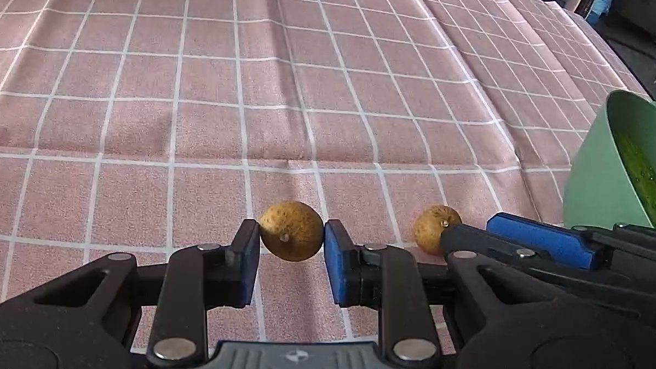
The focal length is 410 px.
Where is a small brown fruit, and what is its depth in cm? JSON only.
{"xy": [292, 228], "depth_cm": 14.3}
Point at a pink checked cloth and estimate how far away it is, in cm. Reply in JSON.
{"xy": [113, 85], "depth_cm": 22.8}
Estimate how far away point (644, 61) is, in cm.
195.5
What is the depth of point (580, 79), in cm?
40.5
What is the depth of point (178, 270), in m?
0.09
